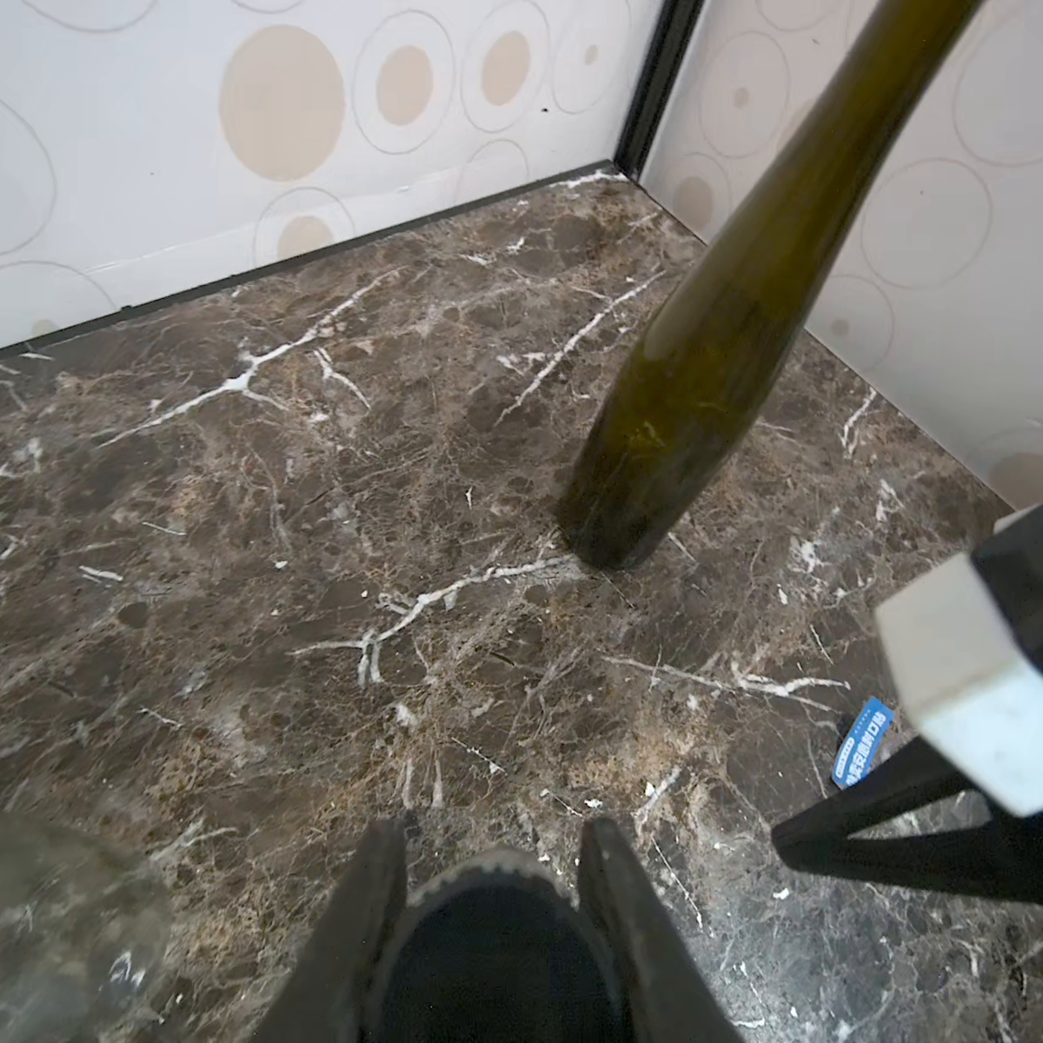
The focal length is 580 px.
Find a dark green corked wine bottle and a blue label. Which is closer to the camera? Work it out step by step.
Dark green corked wine bottle: at (694, 381), depth ≈ 28.0 cm
Blue label: at (873, 726), depth ≈ 37.7 cm
Compare the depths: 28.0 < 37.7
Closer: dark green corked wine bottle
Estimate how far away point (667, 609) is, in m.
0.404
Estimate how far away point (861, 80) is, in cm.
19.2
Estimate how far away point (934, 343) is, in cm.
56.5
